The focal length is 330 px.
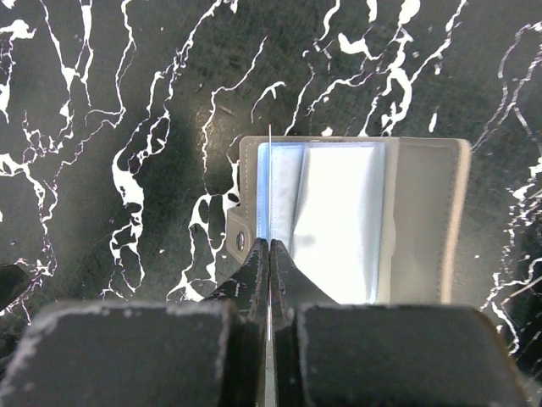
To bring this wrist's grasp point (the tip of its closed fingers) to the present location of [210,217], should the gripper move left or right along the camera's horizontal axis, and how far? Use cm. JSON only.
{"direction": "left", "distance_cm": 3.7}

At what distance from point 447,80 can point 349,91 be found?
54 mm

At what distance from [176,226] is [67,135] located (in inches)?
3.28

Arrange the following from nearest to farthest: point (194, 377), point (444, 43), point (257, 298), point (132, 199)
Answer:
1. point (194, 377)
2. point (257, 298)
3. point (444, 43)
4. point (132, 199)

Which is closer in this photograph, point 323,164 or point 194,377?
point 194,377

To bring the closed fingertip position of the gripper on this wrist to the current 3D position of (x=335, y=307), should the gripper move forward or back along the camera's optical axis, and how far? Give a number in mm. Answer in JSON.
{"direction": "back", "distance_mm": 115}

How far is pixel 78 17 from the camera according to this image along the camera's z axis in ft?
0.59

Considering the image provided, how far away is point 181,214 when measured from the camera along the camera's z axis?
0.20 m

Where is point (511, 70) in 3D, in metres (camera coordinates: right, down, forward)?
(0.128, -0.074, 0.178)

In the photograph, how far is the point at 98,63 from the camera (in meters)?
0.18

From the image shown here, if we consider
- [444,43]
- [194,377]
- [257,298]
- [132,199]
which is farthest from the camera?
[132,199]

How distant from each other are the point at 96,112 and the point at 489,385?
0.21 meters

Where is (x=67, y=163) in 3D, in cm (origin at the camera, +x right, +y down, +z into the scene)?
(-12.4, -2.6, 19.7)

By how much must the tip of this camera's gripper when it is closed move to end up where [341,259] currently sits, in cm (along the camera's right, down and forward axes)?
(4.0, 1.0, 4.0)

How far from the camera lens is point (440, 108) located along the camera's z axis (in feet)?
0.60

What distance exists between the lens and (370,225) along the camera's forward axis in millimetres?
185

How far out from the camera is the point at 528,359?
213 millimetres

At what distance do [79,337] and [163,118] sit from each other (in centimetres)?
17.6

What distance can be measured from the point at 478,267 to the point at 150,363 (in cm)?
21.9

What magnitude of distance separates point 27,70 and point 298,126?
0.16m

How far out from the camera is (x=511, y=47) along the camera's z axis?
0.18 meters

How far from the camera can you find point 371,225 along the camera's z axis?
0.605 ft

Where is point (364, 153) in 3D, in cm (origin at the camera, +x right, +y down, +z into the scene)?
(4.9, -3.0, 18.2)

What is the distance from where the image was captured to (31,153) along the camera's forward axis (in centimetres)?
19.7

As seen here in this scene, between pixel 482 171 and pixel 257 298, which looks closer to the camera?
pixel 257 298

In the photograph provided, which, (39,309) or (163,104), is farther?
(39,309)

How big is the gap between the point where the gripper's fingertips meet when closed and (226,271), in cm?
6.9
